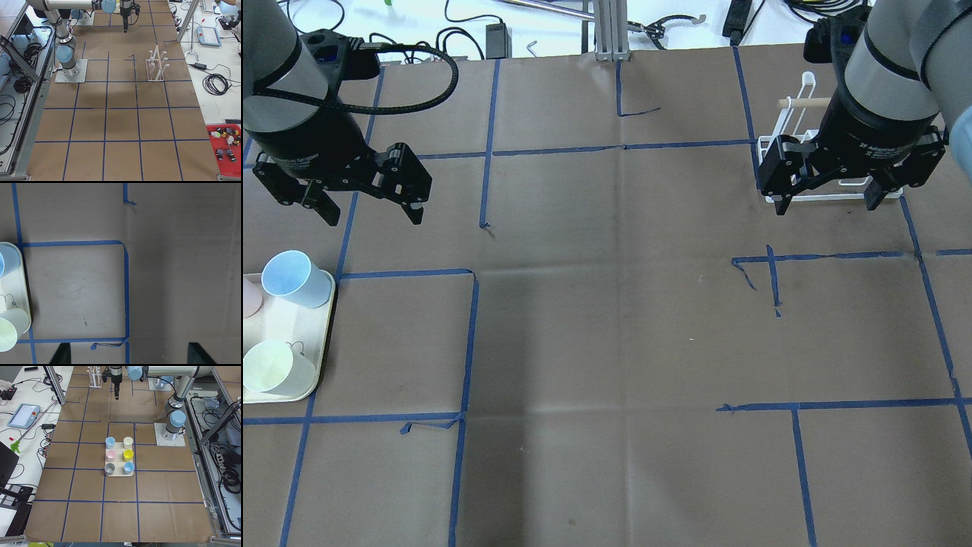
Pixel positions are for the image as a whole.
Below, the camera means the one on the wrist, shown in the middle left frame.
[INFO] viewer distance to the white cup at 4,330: 448 mm
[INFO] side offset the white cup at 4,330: left: 277 mm
